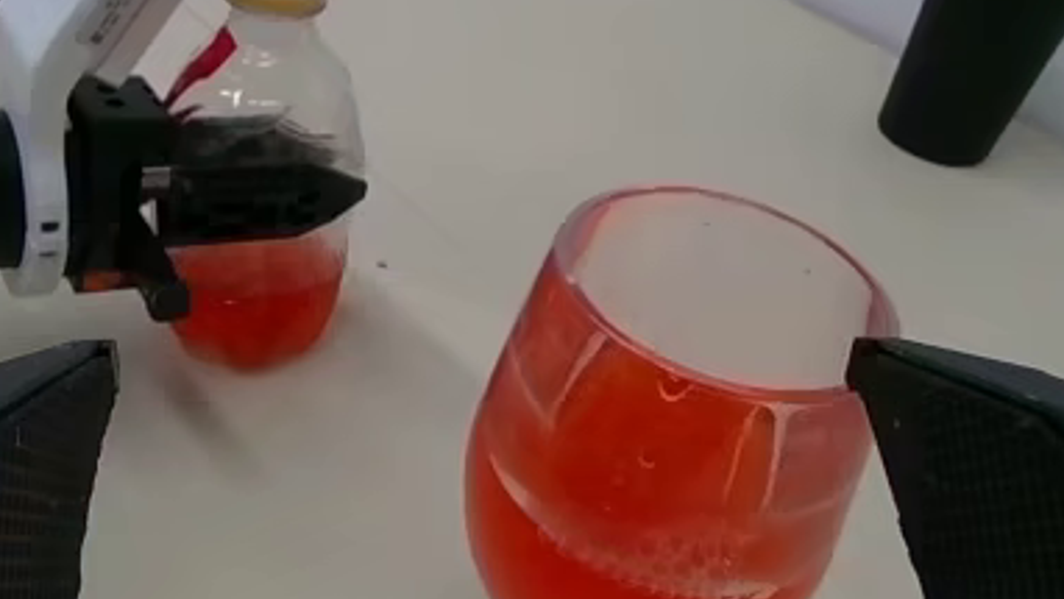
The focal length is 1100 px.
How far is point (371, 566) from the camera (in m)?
0.331
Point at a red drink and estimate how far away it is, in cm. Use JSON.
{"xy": [260, 296], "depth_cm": 37.0}
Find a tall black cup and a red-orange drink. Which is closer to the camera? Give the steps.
Tall black cup: pixel (995, 15), depth: about 52.5 cm
Red-orange drink: pixel (655, 511), depth: about 17.0 cm
Depths: 17.0 < 52.5
Closer: red-orange drink
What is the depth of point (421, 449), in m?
0.372
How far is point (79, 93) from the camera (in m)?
0.308
